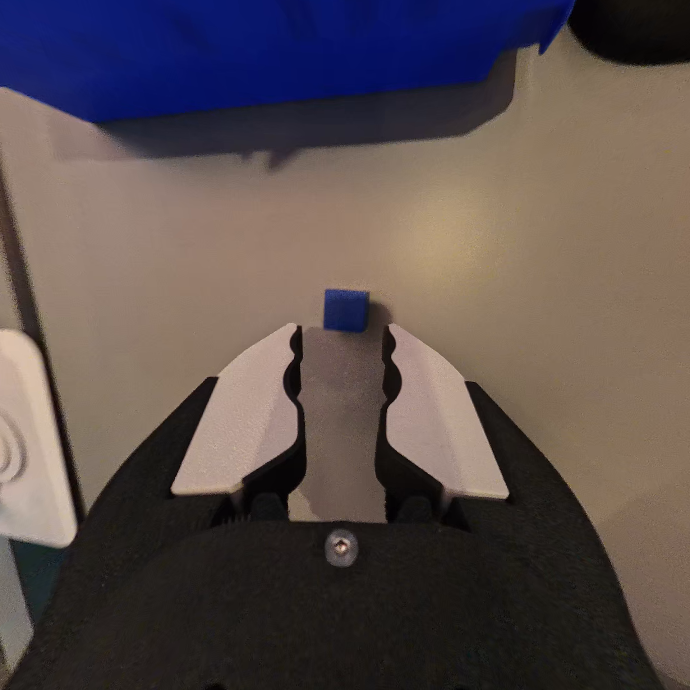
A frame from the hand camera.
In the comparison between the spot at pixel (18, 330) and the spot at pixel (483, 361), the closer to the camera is the spot at pixel (483, 361).
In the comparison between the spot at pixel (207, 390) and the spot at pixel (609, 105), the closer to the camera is the spot at pixel (207, 390).
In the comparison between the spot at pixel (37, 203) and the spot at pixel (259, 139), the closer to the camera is the spot at pixel (259, 139).
